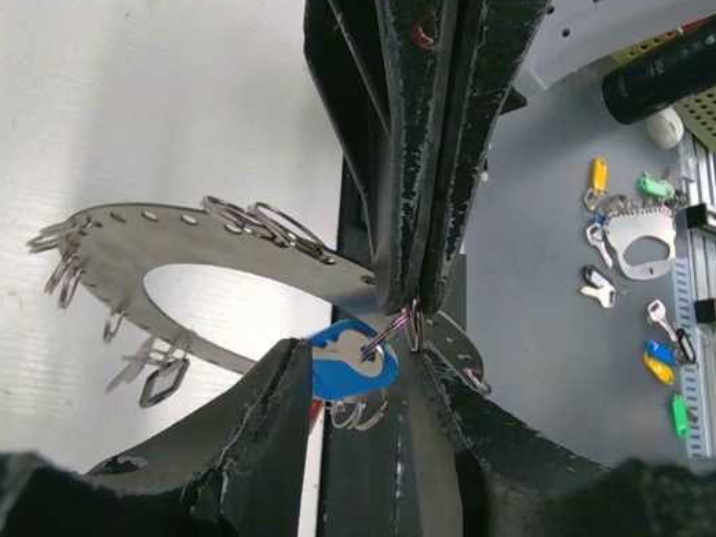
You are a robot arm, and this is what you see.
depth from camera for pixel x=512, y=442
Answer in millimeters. 81 millimeters
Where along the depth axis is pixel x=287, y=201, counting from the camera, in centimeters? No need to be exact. 47 centimeters
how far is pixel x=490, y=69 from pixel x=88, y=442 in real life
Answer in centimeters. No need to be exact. 34 centimeters
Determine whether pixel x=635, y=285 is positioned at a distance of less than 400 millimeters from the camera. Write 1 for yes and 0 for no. 0
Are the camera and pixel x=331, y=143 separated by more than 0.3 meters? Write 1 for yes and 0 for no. 1
